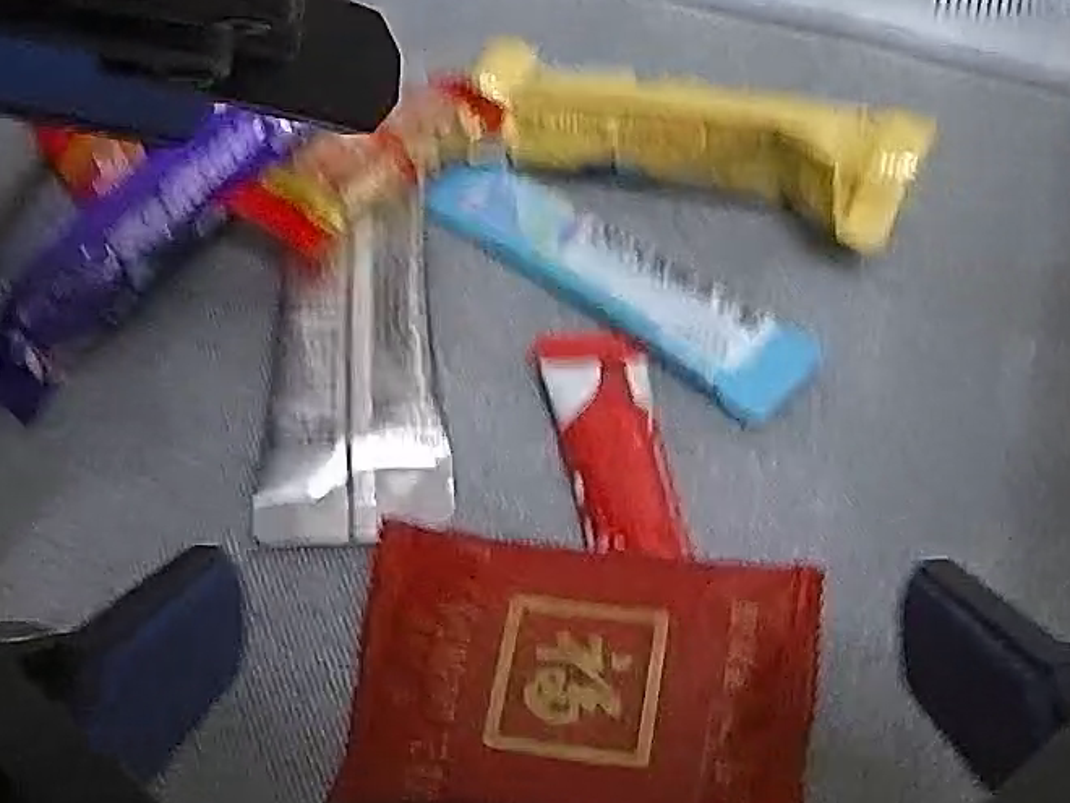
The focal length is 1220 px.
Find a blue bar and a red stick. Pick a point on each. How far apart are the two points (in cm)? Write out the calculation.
Blue bar: pixel (626, 279), depth ≈ 29.1 cm
Red stick: pixel (613, 442), depth ≈ 25.3 cm
Gap across the image ≈ 3.4 cm
Depth gap = 29.1 - 25.3 = 3.8 cm
Distance = √(gap across the image² + depth gap²) = √(3.4² + 3.8²) = 5.1 cm
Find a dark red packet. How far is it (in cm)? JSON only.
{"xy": [586, 709], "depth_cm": 20.8}
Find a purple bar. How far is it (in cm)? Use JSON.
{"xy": [132, 239], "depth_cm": 28.4}
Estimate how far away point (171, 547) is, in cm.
24.2
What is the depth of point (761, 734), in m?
0.204
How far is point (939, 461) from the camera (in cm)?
25.5
